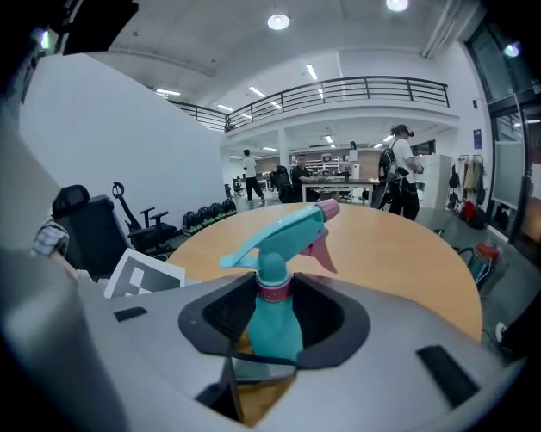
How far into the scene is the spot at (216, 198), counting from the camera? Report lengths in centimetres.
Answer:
Roughly 334 centimetres.
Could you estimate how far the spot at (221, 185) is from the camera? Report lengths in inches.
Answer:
Roughly 137 inches.
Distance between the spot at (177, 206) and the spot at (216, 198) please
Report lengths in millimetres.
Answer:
Roughly 1144 millimetres.
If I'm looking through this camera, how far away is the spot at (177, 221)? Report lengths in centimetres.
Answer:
Roughly 231 centimetres.
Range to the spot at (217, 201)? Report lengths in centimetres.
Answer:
Roughly 336 centimetres.
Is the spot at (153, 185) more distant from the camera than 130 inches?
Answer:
Nope.
